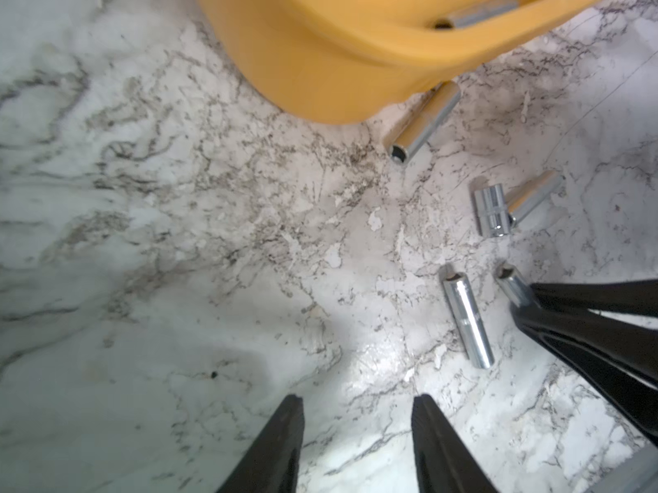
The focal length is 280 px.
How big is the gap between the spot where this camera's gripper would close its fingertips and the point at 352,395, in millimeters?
24

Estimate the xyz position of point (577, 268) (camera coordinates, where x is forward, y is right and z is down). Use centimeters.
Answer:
(16.4, 16.1, 1.3)

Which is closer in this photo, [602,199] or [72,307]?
[72,307]

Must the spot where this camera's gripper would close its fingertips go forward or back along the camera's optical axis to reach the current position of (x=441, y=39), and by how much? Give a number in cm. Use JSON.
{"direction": "back", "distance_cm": 3.7}

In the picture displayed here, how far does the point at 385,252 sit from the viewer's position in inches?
4.87

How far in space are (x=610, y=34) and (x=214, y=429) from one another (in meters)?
0.322

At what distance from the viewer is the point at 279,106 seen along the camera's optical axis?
102mm

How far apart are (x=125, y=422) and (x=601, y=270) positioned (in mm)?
265

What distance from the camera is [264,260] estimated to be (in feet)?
0.354

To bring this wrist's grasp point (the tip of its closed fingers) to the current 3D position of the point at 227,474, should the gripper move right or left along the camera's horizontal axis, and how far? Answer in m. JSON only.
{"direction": "left", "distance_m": 0.045}

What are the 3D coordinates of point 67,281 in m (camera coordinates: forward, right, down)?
(0.091, -0.079, 0.010)

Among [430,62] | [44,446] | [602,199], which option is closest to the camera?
[430,62]

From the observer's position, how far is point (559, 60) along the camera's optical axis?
0.163 meters

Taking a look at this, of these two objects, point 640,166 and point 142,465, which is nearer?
point 142,465

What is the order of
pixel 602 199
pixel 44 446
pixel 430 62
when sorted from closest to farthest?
pixel 430 62 → pixel 44 446 → pixel 602 199

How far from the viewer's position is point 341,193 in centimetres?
11.8

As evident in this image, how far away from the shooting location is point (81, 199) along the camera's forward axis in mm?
92

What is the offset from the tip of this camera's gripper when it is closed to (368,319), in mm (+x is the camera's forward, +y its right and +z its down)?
(26, 10, -22)

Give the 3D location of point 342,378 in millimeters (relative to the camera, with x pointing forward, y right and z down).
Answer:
(116, 6, 53)

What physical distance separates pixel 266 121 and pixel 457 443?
116 mm

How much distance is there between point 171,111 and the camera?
10.0 centimetres

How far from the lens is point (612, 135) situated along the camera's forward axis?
0.179 m

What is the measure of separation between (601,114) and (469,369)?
19.0 centimetres

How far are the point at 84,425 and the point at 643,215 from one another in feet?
1.107

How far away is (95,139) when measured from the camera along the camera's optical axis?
0.094 meters

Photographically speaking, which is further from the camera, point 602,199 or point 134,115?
point 602,199
